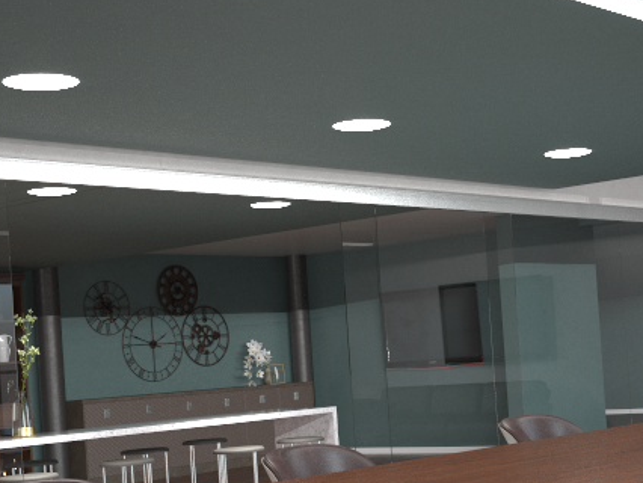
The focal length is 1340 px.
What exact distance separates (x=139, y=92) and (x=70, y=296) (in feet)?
27.4

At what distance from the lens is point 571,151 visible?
6.89 meters

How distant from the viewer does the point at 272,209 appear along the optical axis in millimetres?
8820

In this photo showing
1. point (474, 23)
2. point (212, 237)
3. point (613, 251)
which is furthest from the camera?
point (212, 237)

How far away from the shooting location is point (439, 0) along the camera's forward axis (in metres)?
3.89

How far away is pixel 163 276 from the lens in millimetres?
13874

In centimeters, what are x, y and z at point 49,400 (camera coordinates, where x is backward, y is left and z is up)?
(-1254, 247, -146)

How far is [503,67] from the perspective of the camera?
4.81 m

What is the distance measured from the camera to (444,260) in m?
7.90

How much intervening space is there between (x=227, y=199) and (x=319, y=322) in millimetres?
6848

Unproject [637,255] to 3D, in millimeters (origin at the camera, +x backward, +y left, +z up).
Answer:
(-9465, -2269, -97)

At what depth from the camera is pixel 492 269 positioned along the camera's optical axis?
823cm

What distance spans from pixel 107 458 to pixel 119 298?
5.44 feet

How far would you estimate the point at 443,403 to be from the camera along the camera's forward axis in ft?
25.4

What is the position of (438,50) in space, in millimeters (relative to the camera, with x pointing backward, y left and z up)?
(-4508, -393, 637)

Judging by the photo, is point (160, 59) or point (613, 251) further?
point (613, 251)

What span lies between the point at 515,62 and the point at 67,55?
152 centimetres

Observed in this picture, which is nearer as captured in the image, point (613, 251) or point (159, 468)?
point (613, 251)

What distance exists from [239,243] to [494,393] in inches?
217

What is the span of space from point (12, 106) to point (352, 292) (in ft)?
8.73

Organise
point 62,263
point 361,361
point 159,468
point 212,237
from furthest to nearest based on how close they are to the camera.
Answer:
point 159,468, point 62,263, point 212,237, point 361,361

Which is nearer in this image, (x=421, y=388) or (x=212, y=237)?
(x=421, y=388)

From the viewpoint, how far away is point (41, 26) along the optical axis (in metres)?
4.00
